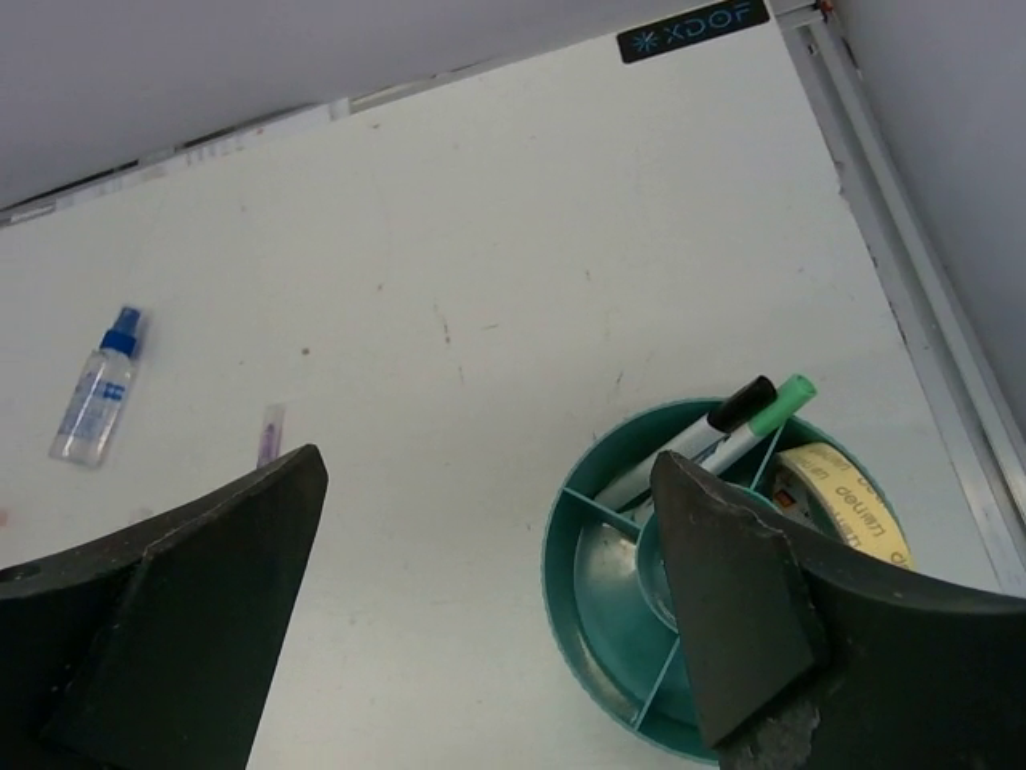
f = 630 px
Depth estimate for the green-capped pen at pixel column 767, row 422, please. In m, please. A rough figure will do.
0.27 metres
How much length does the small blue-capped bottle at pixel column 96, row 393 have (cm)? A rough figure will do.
13 centimetres
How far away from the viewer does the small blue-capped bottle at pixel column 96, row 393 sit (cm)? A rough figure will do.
48 centimetres
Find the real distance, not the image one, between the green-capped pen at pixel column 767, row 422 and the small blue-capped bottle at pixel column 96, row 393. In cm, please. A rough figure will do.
48 centimetres
